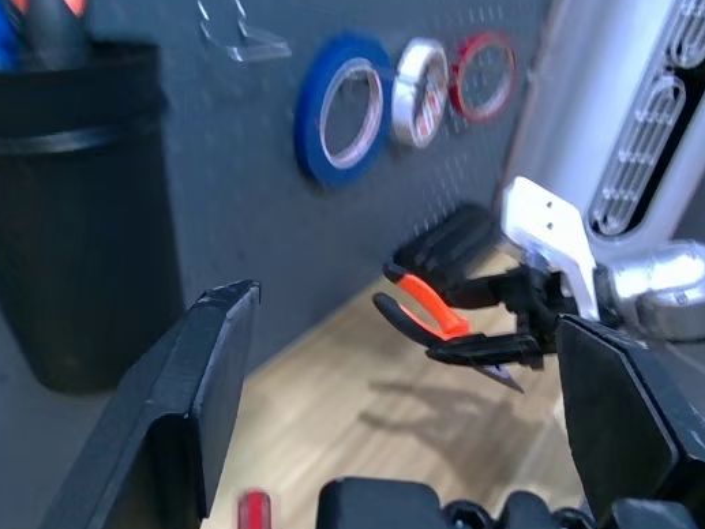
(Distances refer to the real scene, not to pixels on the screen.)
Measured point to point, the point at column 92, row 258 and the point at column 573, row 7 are 84 cm apart.
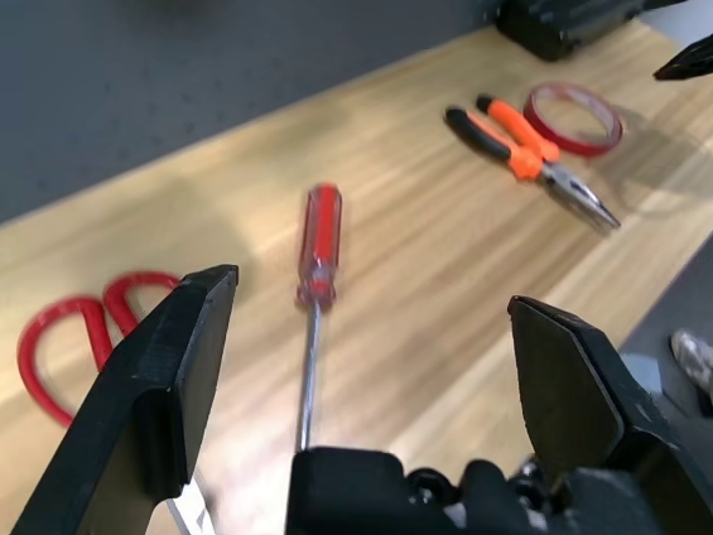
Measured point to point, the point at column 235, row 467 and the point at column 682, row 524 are 20 cm apart.
